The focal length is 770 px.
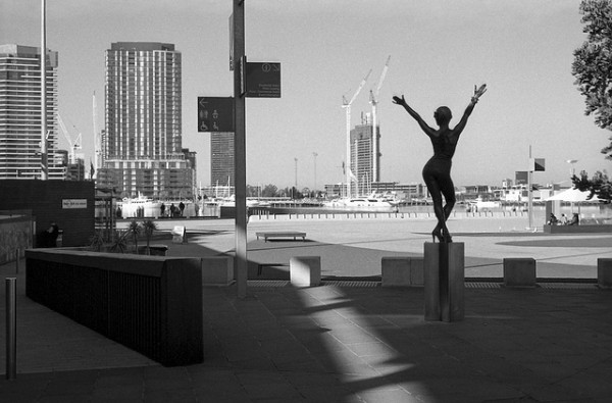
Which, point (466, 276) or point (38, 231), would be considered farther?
point (38, 231)

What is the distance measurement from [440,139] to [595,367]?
14.4 ft

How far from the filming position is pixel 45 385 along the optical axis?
23.8ft

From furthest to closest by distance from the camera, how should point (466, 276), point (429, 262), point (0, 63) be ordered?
point (0, 63)
point (466, 276)
point (429, 262)

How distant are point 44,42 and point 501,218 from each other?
43334 millimetres

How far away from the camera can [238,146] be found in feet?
45.5

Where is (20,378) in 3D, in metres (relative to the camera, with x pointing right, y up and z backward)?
(-2.81, -1.74, -7.56)

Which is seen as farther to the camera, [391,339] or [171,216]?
[171,216]

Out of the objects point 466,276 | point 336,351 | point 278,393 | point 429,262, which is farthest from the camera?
point 466,276

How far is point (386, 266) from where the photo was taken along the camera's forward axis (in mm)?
15805

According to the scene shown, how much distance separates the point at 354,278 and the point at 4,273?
9.33m

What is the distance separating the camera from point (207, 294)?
14695mm

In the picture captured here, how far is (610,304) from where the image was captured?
1302 centimetres

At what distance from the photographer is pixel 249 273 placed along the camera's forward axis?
18.8 metres

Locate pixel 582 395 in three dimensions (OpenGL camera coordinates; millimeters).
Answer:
(2499, -1749, -6922)

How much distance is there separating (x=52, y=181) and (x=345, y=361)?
24084 millimetres

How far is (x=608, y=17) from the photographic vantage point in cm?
1191

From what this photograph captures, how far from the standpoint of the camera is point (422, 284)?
15.8m

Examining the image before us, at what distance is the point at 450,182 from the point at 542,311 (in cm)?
269

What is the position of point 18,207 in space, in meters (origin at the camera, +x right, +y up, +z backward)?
(-11.03, -0.24, -29.45)

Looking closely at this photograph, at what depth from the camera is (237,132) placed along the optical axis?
13875mm

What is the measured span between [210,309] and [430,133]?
4.54m

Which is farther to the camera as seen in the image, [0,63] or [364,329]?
[0,63]
